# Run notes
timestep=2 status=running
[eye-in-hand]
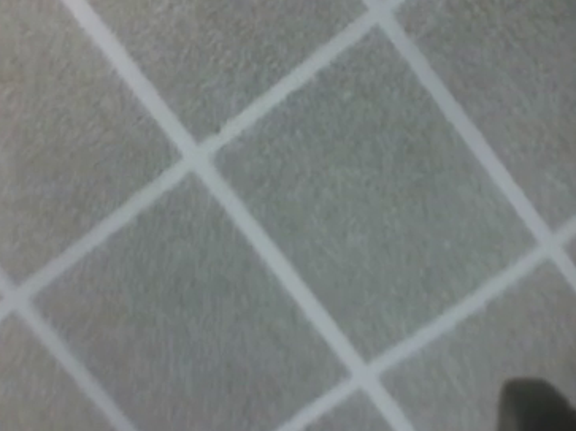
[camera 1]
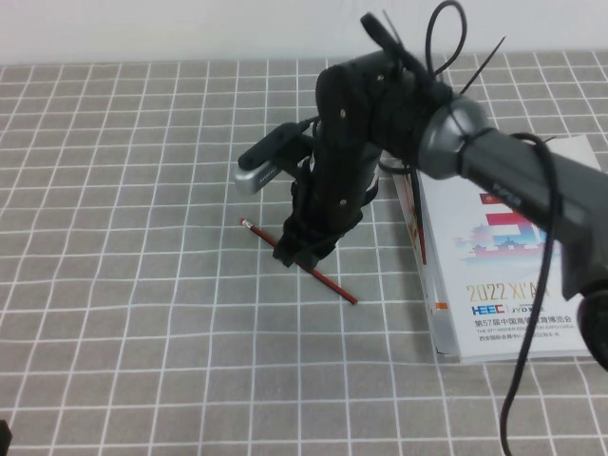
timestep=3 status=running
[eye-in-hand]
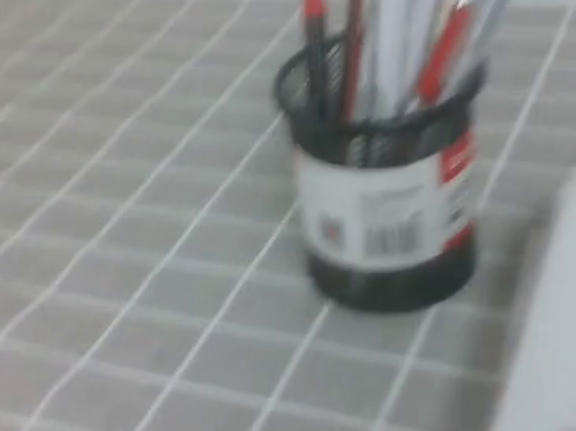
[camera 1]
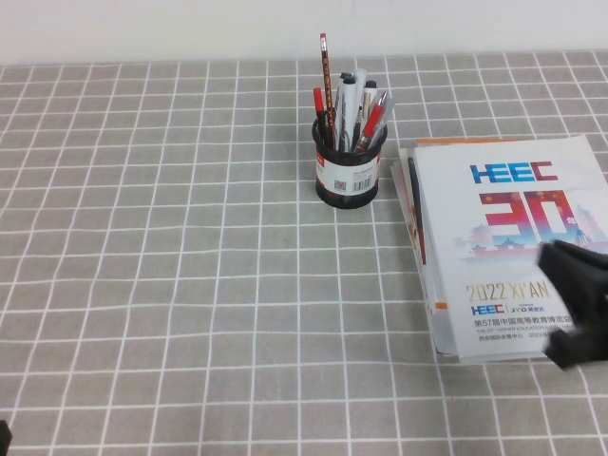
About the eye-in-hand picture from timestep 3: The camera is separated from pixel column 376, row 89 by 425 mm.
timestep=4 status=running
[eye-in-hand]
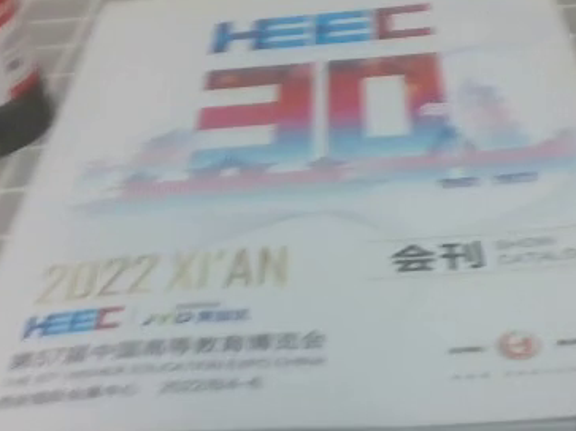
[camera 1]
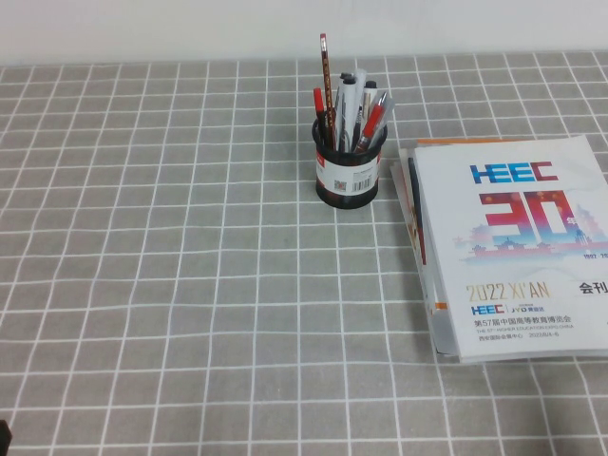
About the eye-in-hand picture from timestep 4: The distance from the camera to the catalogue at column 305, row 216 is 324 mm.
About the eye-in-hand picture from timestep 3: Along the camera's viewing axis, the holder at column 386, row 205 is 417 mm out.
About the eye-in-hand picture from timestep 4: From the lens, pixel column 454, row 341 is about 266 mm away.
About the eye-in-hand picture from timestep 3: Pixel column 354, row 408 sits 399 mm from the camera.
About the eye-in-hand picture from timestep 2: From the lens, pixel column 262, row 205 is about 166 mm away.
